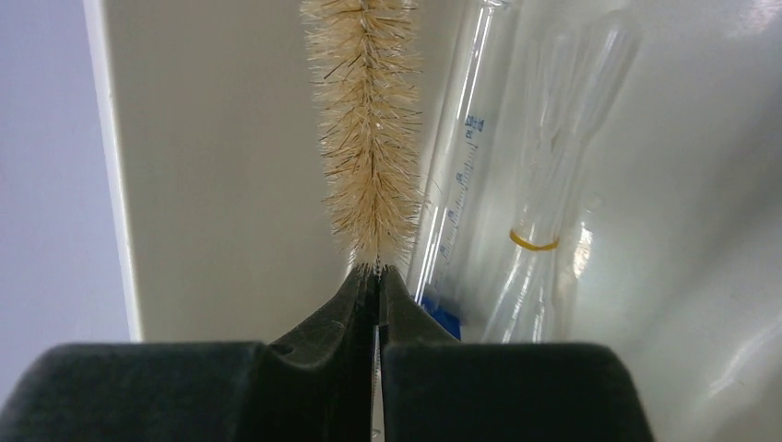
**how far is the tan bristle brush away from the gripper tips
(in centimetres) Leave out the unit.**
6.6

